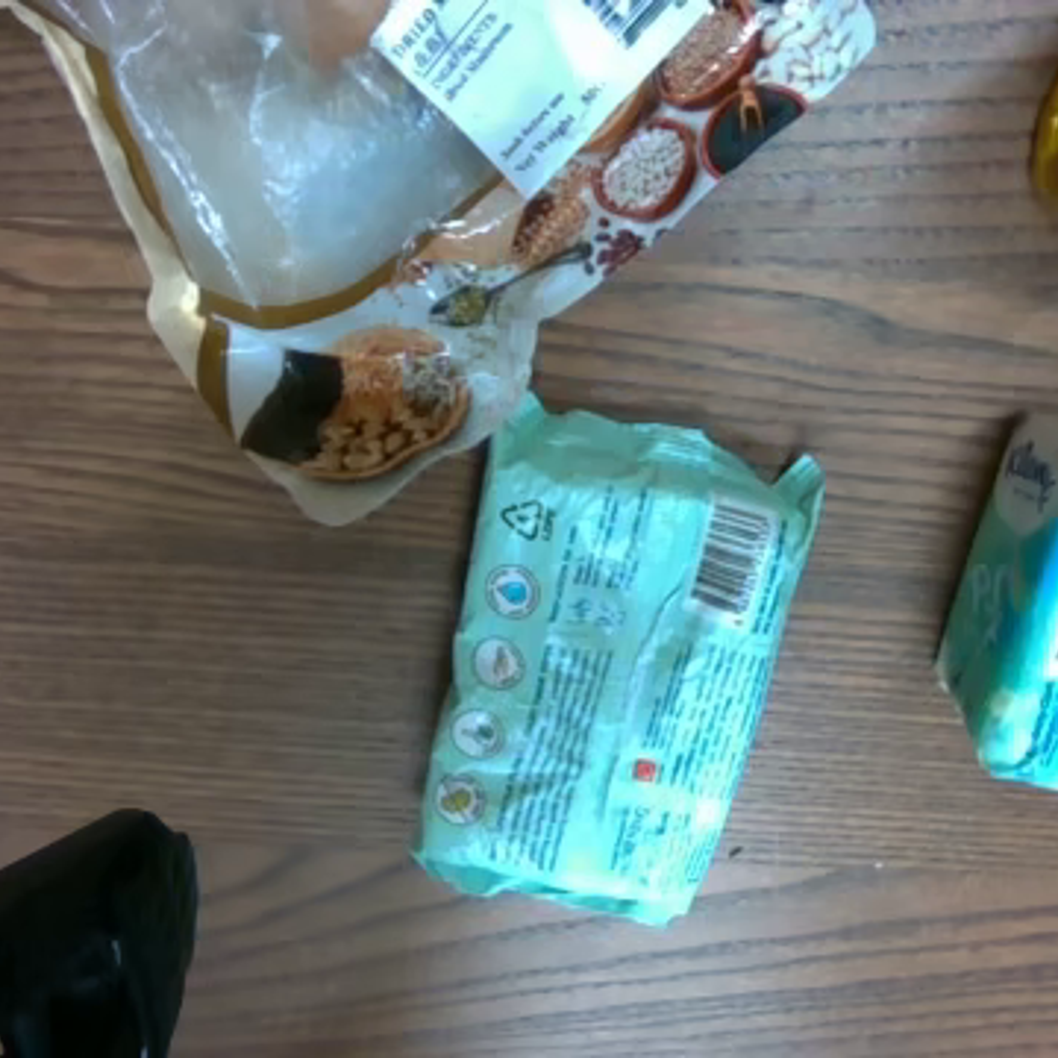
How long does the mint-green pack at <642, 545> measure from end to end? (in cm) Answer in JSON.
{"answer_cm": 12.4}

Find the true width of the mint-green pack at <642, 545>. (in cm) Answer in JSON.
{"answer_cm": 7.5}

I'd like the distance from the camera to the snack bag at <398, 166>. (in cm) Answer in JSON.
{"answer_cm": 17.9}

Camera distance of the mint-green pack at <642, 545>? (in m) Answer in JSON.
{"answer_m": 0.217}

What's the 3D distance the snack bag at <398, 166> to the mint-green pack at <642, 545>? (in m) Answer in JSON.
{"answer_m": 0.093}

